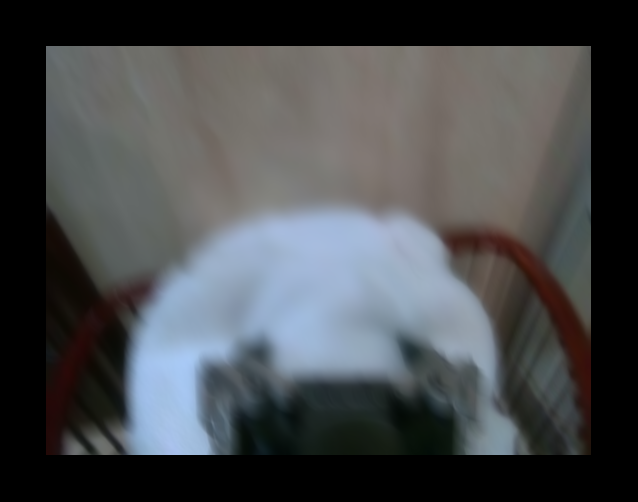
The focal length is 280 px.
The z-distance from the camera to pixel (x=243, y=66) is 8.7 in.
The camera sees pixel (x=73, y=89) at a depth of 8.3 in.
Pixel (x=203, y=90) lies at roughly 8.8 in from the camera.
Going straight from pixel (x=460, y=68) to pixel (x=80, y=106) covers 12.5 in.
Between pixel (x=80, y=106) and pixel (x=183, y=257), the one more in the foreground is pixel (x=80, y=106).
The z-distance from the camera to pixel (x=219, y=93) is 8.9 in.
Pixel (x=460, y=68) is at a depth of 9.6 in.
